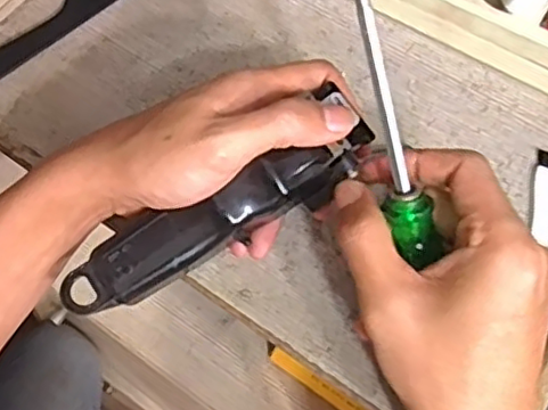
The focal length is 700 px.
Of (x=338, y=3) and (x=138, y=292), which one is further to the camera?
(x=338, y=3)

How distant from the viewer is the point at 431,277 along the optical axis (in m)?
0.31

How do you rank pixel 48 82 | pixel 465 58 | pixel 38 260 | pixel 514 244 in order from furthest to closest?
pixel 465 58 > pixel 48 82 > pixel 38 260 > pixel 514 244

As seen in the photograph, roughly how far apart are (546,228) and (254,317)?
0.17 metres

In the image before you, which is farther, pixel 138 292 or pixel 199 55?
pixel 199 55

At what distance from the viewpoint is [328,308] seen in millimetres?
385

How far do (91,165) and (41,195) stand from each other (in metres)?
0.03

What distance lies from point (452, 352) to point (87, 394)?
54.9cm

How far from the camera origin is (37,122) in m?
0.41

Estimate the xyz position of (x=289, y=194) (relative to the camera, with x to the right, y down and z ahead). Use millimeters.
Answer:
(7, -6, 353)

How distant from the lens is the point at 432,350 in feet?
1.00

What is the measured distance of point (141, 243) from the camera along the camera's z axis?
356mm

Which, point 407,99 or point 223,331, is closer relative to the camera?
point 407,99

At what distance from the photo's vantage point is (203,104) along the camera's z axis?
13.24 inches

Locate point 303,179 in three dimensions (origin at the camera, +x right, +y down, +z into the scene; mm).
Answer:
(14, -13, 350)

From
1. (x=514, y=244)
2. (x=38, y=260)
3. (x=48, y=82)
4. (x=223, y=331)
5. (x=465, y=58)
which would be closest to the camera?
(x=514, y=244)

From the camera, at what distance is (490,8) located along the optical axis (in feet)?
1.43

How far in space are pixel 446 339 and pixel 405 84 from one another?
19.9 centimetres

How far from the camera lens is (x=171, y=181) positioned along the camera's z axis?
1.091 feet

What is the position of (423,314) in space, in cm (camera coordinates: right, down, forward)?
(6.1, 4.5, 30.8)

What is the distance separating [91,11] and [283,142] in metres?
0.20

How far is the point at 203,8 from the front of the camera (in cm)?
46.2
